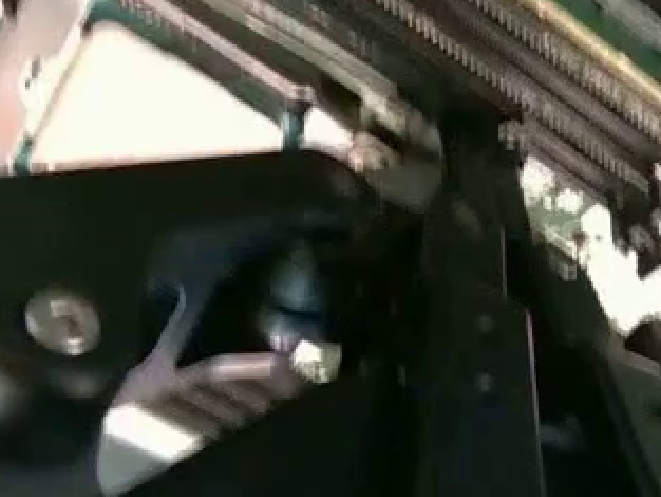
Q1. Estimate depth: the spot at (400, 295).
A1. 10.5 cm.

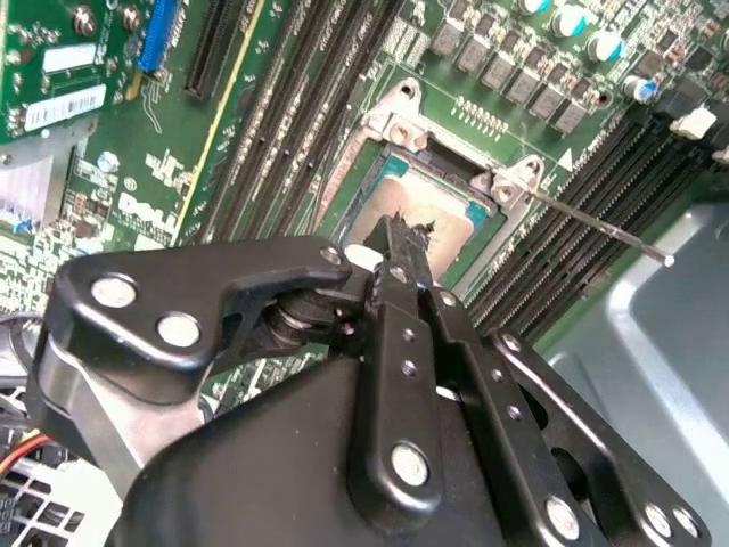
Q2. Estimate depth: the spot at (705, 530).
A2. 8.3 cm.

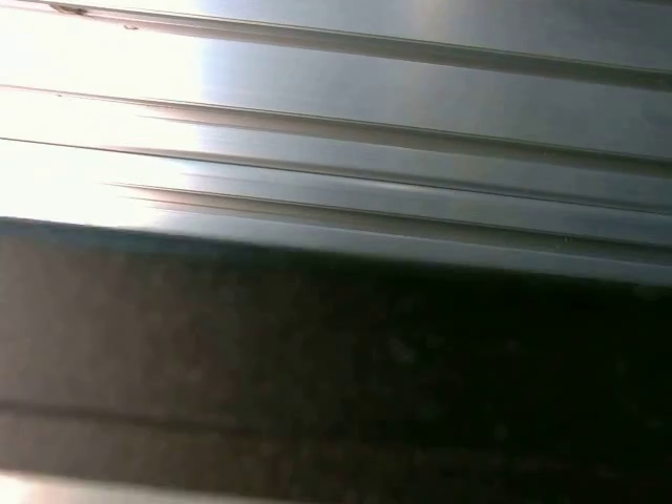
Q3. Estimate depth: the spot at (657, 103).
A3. 18.6 cm.

